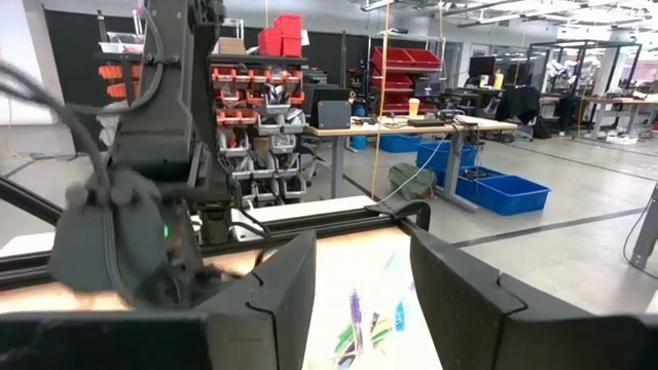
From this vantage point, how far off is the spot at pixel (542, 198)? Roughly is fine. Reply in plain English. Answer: The spot at pixel (542, 198) sits about 2.9 m away.
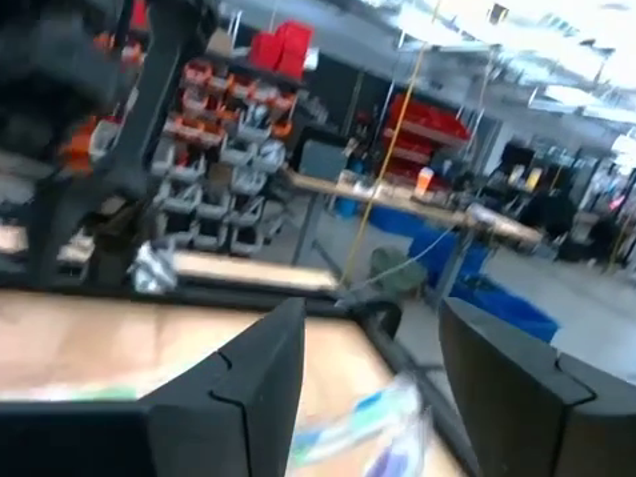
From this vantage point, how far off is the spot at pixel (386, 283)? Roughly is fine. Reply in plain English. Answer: The spot at pixel (386, 283) sits about 3.0 m away.
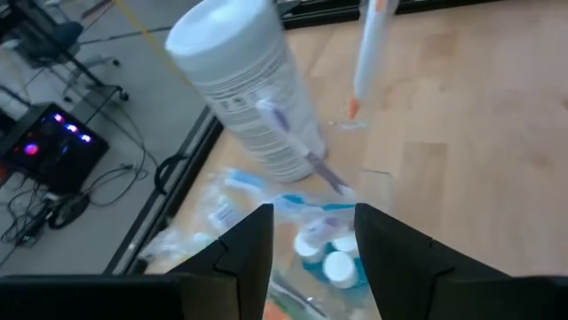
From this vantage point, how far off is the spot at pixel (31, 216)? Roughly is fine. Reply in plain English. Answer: The spot at pixel (31, 216) sits about 2.0 m away.
